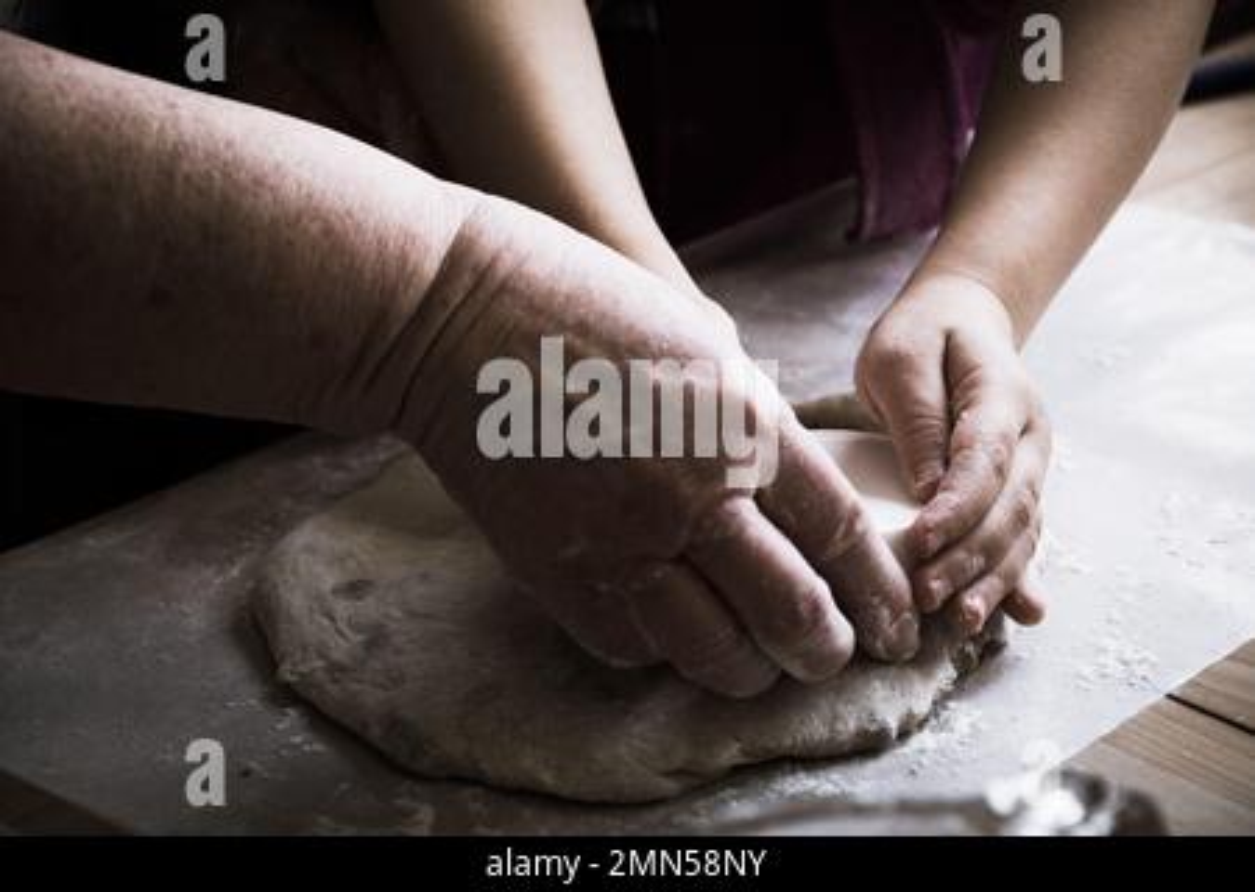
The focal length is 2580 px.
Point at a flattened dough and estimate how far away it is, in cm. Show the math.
Pixel: (522, 678)
Edge pixels: (260, 617), (924, 717)
Apparent size = sqrt((924 - 260)^2 + (717 - 617)^2) = 671 px
Real size ≈ 21.5 cm
Distance from the camera = focal length * real size / apparent size = 2580 * 21.5 / 671 = 82.7 cm
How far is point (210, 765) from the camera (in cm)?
81.4
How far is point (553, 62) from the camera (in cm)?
93.0
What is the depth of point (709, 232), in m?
1.235
